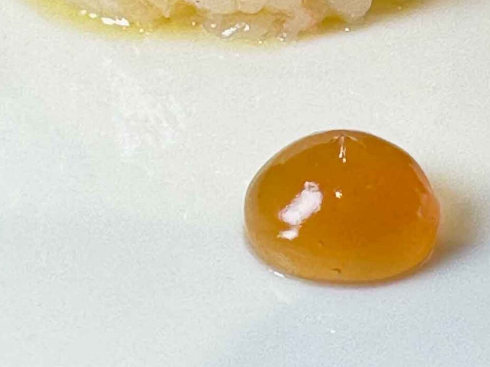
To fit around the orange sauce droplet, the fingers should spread 26 millimetres.
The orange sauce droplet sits 314 millimetres from the camera.
